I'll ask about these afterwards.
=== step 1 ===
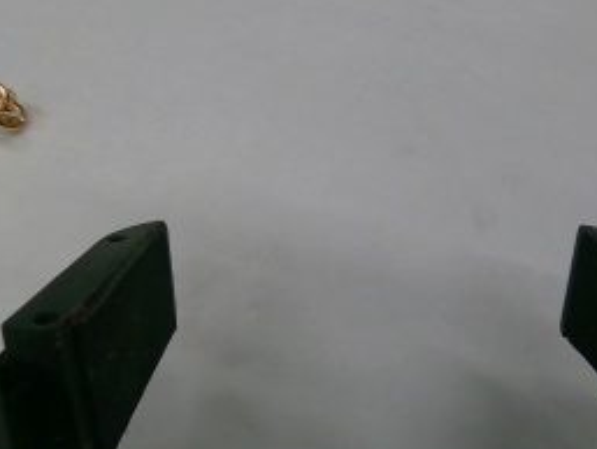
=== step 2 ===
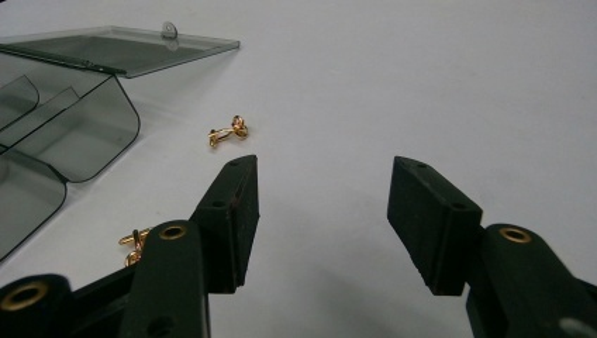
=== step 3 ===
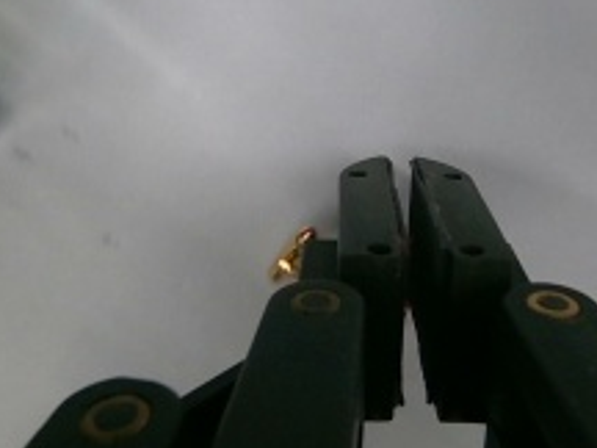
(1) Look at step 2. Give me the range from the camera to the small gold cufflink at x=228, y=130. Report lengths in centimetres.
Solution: ~19.5 cm
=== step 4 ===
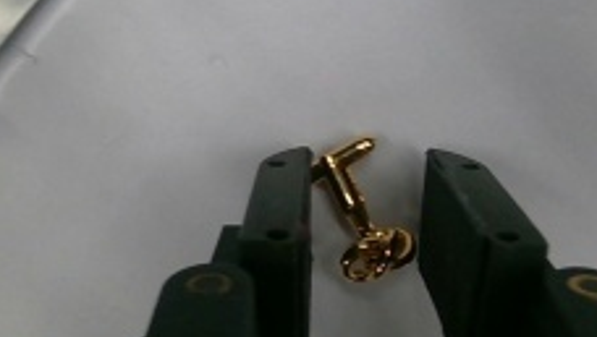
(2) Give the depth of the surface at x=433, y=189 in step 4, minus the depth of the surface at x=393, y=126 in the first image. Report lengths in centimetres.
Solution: -6.4 cm
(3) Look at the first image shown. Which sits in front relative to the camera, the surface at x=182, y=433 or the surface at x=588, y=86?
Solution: The surface at x=182, y=433
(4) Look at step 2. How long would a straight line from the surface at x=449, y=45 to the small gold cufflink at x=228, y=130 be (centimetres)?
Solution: ~18.9 cm
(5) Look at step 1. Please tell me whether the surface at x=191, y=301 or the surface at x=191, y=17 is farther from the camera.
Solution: The surface at x=191, y=17
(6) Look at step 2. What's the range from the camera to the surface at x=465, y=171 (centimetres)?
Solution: ~16.1 cm
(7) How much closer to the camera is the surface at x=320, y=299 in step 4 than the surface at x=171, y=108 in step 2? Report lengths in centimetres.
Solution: 11.2 cm
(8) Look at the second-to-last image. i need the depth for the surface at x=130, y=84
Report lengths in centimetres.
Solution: ~11.1 cm
